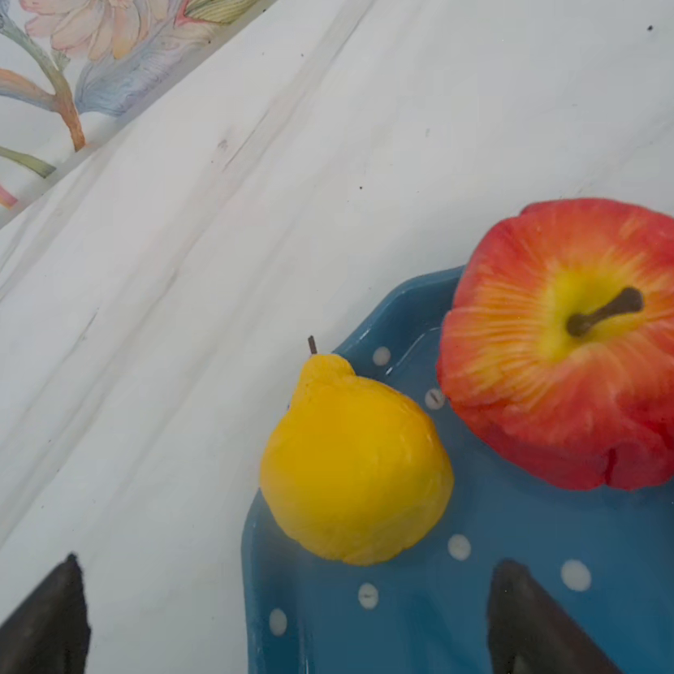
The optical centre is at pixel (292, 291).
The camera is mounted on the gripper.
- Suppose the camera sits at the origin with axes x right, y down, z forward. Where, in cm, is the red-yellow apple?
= (6.6, 0.5, 11.5)
